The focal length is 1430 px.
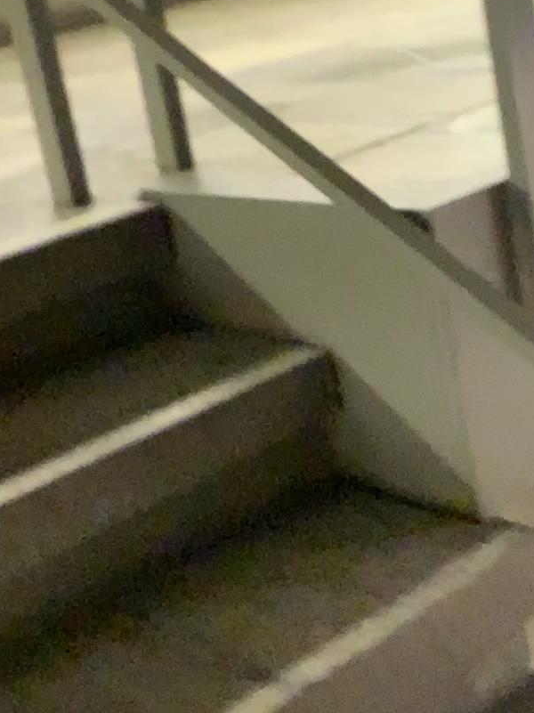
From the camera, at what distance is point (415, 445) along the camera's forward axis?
1605 millimetres

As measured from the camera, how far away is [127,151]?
2485mm

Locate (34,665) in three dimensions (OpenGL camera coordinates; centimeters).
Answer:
(-23, -30, -144)

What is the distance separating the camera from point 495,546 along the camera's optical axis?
153cm

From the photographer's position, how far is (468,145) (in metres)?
1.78

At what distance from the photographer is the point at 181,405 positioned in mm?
1544

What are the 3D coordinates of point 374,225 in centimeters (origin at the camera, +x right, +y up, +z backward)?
(11, 14, -151)

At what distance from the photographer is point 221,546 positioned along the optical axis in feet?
5.31

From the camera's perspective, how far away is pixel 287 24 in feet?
10.9

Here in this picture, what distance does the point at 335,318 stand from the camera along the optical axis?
1.62m

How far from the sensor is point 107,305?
1.78 metres
